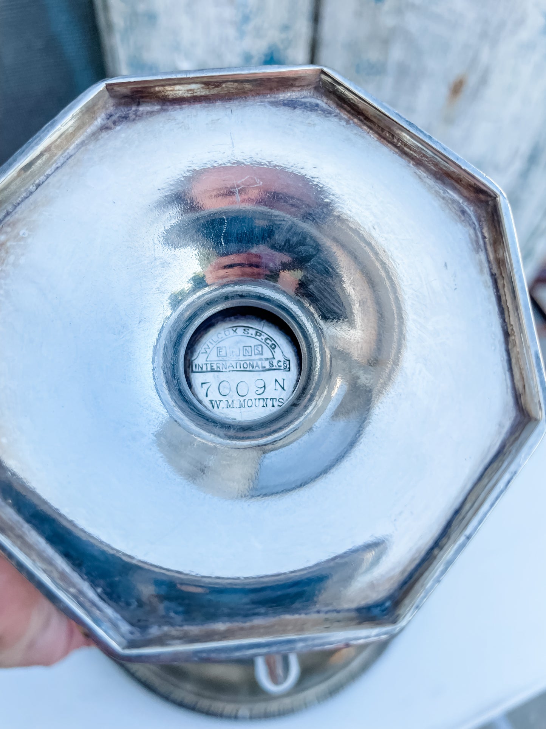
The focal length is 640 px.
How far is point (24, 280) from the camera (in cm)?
9.4
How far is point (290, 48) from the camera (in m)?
0.129
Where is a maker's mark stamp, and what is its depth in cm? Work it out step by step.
Location: (243, 368)
Edge pixels: (189, 380), (297, 358)
Apparent size = √((297 − 189)² + (380 − 358)²) = 110 px
True size ≈ 2.0 cm
Distance = focal length × true size / apparent size = 640 × 2.0 / 110 = 11.6 cm
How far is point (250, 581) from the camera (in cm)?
9.4
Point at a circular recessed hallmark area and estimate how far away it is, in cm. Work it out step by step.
Location: (241, 364)
Edge pixels: (155, 368), (328, 359)
Apparent size = √((328 − 155)² + (368 − 359)²) = 173 px
True size ≈ 3.1 cm
Distance = focal length × true size / apparent size = 640 × 3.1 / 173 = 11.5 cm
